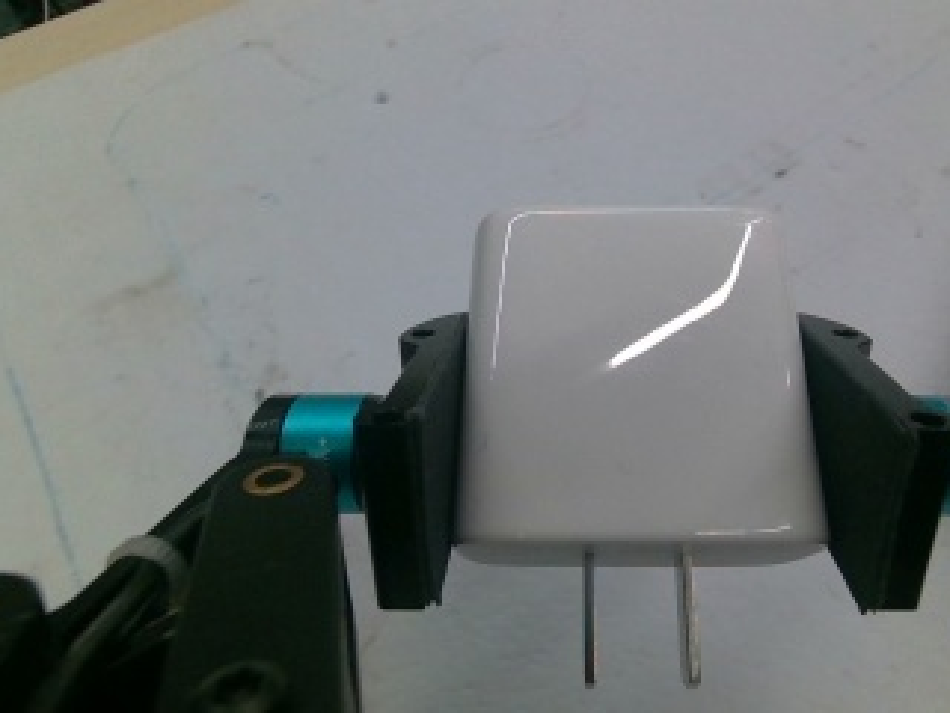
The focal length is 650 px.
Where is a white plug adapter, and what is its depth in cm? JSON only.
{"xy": [636, 444], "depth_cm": 9.2}
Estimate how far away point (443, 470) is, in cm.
8.4
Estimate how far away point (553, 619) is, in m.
0.15
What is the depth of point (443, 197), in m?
0.22
